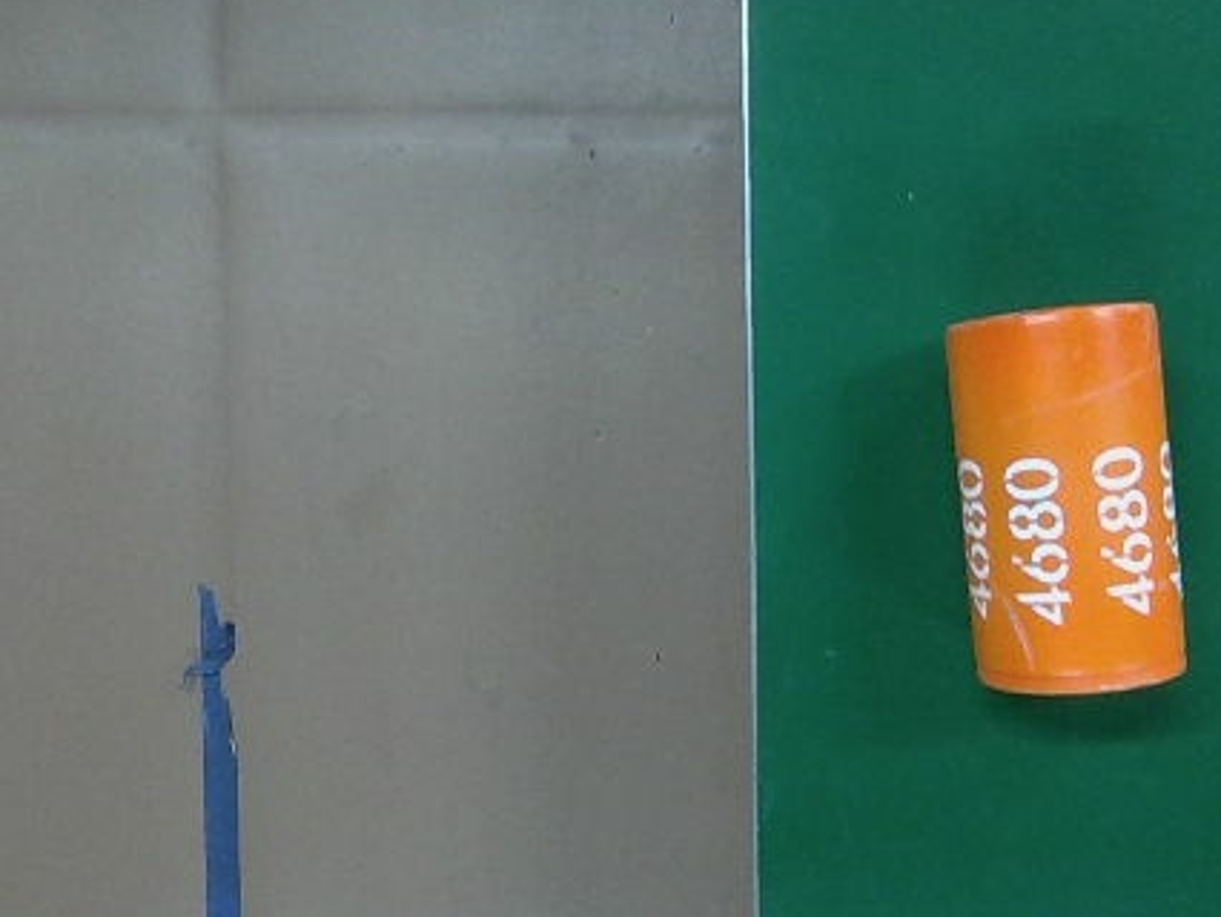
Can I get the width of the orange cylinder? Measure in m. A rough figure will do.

Close to 0.05 meters.

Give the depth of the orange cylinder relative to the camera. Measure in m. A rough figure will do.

0.28 meters, roughly.

